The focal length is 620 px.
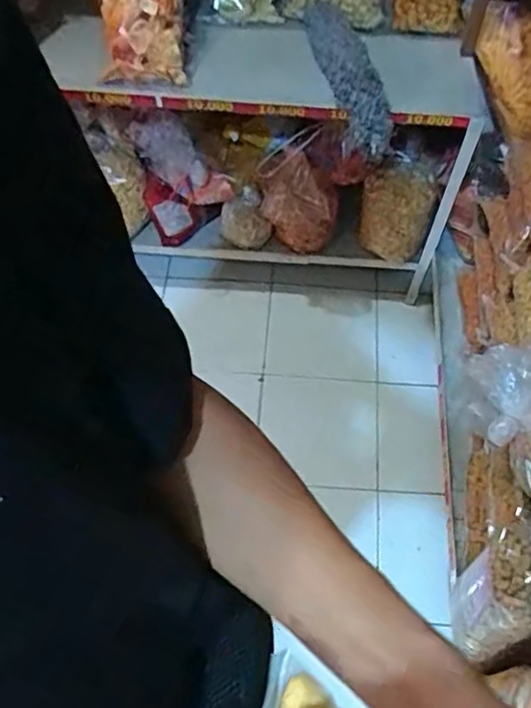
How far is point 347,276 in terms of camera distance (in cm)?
167.2

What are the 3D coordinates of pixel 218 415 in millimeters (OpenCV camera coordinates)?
(-28, 41, 395)

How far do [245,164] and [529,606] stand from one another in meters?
1.216

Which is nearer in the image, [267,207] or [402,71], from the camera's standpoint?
[402,71]

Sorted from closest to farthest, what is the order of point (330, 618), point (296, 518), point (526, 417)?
point (330, 618) → point (296, 518) → point (526, 417)

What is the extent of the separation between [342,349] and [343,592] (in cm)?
133.8

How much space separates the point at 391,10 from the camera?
128.4cm

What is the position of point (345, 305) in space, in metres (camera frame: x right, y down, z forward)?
(0.225, -0.123, 1.689)

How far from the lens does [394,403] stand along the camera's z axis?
5.238 ft

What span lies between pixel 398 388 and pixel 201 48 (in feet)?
2.943

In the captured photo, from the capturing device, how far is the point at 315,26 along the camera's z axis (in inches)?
49.29

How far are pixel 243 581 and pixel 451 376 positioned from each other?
107.9 centimetres

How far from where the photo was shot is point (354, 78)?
1.154 meters

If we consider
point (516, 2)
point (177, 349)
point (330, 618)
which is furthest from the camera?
point (516, 2)

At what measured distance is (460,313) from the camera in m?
1.366

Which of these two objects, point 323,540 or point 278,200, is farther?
point 278,200

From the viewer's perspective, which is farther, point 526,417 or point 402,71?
point 402,71

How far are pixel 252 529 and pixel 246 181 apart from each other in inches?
48.78

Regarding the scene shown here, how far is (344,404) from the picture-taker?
5.140ft

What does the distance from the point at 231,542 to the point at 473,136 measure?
1083 mm

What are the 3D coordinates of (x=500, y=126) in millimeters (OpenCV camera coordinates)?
(519, -490, 1352)

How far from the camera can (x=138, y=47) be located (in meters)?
1.211

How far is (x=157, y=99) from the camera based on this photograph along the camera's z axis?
125.6 cm
